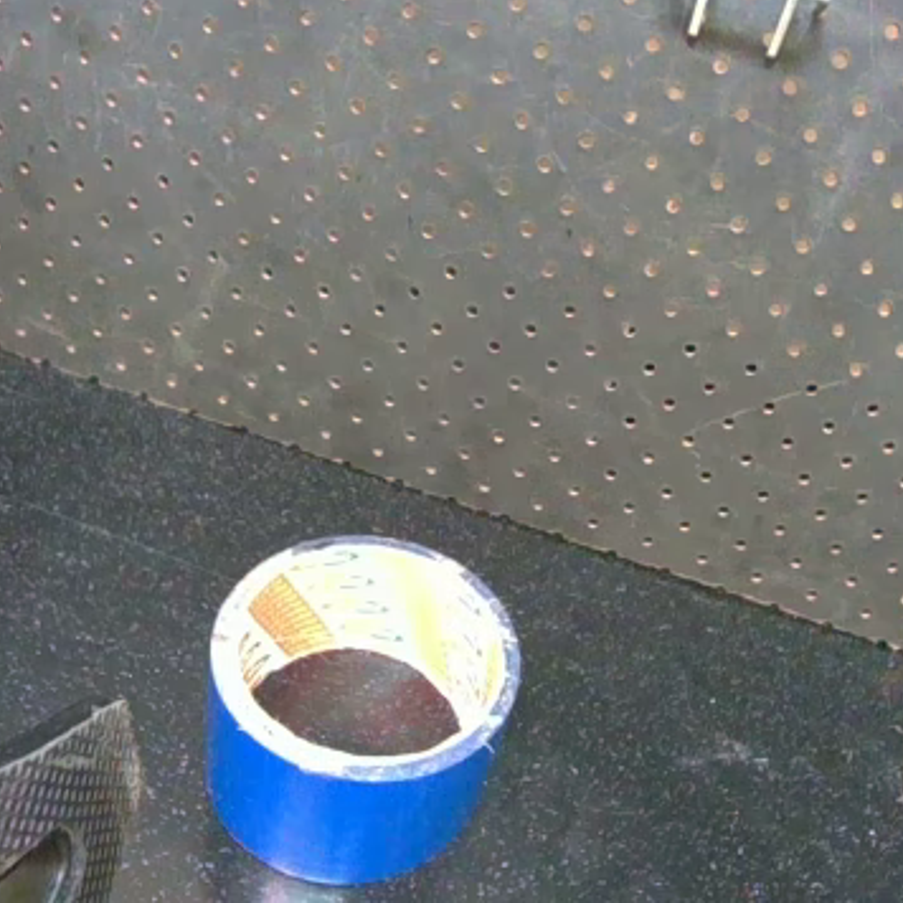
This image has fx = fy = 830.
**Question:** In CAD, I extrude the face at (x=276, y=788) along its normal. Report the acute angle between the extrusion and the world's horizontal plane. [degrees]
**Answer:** 0

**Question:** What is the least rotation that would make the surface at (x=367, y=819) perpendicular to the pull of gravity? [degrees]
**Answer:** 90

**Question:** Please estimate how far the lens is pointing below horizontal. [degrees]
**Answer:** 34

